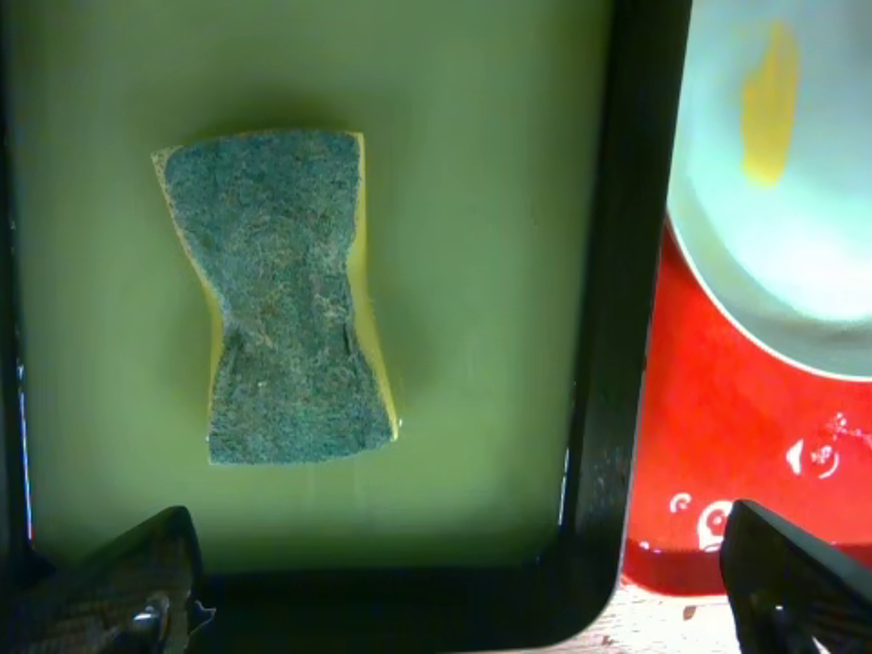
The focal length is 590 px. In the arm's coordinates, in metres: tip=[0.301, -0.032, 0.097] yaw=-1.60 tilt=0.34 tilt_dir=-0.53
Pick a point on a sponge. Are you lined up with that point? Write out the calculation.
Sponge: pixel (286, 298)
Spot straight below the gripper: (411, 380)
Error right in the picture ≈ -0.036 m
Error up in the picture ≈ 0.031 m
Picture right, in the arm's axes = (cos(yaw), sin(yaw)) = (cos(-1.60), sin(-1.60)) = (-0.029, -1.000)
Picture up, in the arm's axes = (-sin(yaw), cos(yaw)) = (1.000, -0.029)
Move = error right * picture right + error up * picture up = -0.036 * (-0.029, -1.000) + 0.031 * (1.000, -0.029) = (0.032, 0.035) m
Goal = tip + move = (0.301, -0.032) + (0.032, 0.035) = (0.333, 0.003) m
Distance to move = sqrt(0.032^2 + 0.035^2) = 0.047 m
Lined up (within 0.02 m)? 0.047 >= 0.02, so no
